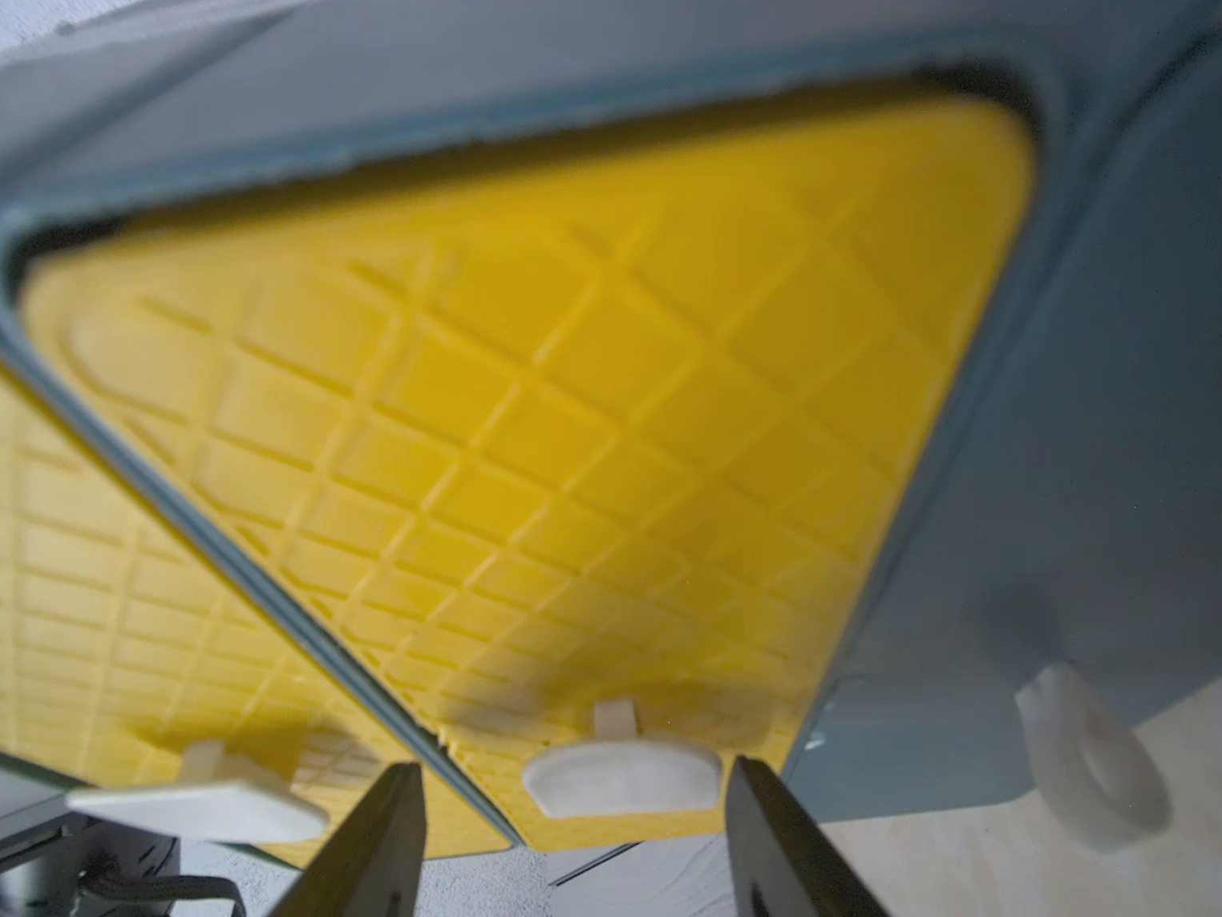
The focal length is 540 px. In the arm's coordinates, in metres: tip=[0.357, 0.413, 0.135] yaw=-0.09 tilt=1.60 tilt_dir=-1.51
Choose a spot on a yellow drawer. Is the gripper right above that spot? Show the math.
Yellow drawer: at (544, 390)
Where the gripper would land: (583, 769)
Offset right in the picture: about -0.073 m
Offset up in the picture: about 0.006 m
Picture right, in the arm's axes = (cos(yaw), sin(yaw)) = (cos(-0.09), sin(-0.09)) = (0.996, -0.090)
Picture up, in the arm's axes = (-sin(yaw), cos(yaw)) = (0.090, 0.996)
Move = offset right * picture right + offset up * picture up = -0.073 * (0.996, -0.090) + 0.006 * (0.090, 0.996) = (-0.072, 0.013) m
New position = tip + move = (0.357, 0.413) + (-0.072, 0.013) = (0.285, 0.426) m
Distance to move = sqrt((-0.072)^2 + 0.013^2) = 0.073 m
Lined up (within 0.02 m)? 0.073 >= 0.02, so no
